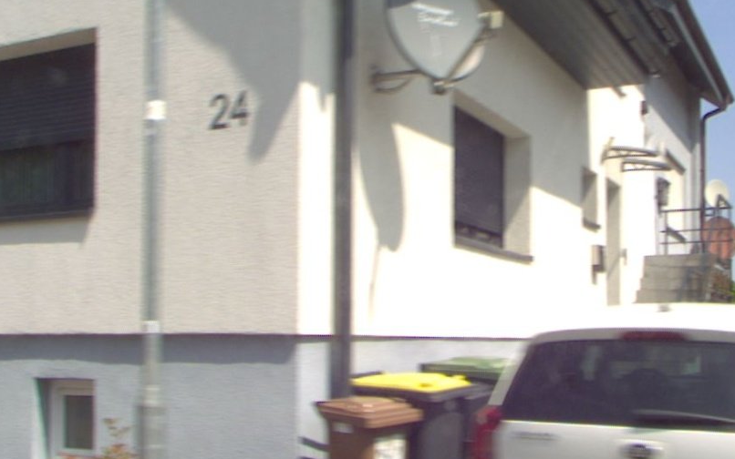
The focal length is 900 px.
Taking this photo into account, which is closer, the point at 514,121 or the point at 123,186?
the point at 123,186

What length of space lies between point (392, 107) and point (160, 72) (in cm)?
294

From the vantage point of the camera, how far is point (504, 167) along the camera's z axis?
9.12 metres

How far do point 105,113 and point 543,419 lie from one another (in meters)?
3.96

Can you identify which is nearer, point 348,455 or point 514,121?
point 348,455

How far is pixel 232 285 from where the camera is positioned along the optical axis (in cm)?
556

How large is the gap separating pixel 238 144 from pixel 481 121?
11.1ft

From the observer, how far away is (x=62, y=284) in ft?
20.5

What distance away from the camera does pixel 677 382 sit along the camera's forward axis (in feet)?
10.9

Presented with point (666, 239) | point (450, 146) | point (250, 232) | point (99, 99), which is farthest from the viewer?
point (666, 239)

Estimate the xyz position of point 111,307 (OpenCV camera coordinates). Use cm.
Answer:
(-169, 50, 602)

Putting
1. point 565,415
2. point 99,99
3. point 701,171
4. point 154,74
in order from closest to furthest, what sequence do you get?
point 565,415
point 154,74
point 99,99
point 701,171

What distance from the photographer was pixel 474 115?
8.25 m

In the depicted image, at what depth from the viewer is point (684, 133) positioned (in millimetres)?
17636

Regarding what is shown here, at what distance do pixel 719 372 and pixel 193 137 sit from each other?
11.9 feet

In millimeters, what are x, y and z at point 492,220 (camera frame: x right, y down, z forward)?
(1246, -80, 8838)

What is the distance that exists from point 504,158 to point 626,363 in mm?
5726

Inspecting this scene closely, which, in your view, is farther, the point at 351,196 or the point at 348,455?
the point at 351,196

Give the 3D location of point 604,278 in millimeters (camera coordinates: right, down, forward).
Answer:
(3028, 600, 11292)

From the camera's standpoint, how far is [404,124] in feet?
21.4

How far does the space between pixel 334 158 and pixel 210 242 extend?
3.03ft

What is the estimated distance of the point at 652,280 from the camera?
13.1m

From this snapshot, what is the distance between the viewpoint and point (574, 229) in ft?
33.5
